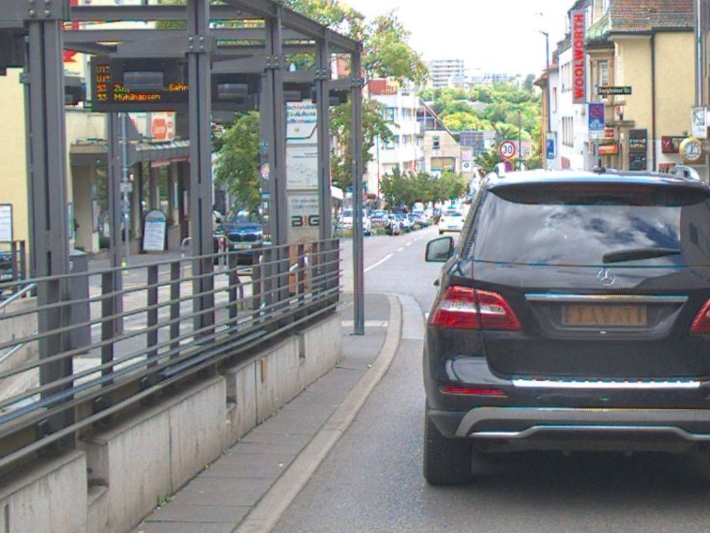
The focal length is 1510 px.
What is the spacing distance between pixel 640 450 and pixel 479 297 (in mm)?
1150

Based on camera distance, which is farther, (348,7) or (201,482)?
(348,7)

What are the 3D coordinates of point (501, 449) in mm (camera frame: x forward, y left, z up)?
(8460, -814, -972)

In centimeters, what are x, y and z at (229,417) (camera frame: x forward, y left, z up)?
(952, 76, -88)

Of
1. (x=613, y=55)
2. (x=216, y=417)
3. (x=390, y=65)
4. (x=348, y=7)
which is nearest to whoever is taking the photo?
(x=216, y=417)

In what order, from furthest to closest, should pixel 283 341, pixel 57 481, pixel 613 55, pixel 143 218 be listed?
1. pixel 613 55
2. pixel 143 218
3. pixel 283 341
4. pixel 57 481

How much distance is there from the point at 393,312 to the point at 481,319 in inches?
583

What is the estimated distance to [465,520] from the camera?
304 inches

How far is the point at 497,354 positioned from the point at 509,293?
304 millimetres

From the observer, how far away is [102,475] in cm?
695

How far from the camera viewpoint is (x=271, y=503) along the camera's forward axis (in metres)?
7.96

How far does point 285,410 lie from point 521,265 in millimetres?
4123

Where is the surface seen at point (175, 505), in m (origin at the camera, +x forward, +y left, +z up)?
(7.88, 0.90, -1.15)

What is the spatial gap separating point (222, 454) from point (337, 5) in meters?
15.4

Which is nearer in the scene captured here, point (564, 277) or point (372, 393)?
point (564, 277)

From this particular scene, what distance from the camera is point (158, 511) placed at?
25.2 ft

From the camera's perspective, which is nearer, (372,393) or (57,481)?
(57,481)

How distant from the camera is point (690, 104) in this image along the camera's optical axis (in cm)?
5496

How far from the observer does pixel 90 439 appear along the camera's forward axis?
22.8 ft

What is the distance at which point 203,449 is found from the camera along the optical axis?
28.8ft

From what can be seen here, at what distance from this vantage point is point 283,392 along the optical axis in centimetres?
1146

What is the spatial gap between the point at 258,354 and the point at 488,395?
3.61m

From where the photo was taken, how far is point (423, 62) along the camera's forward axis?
2110 cm
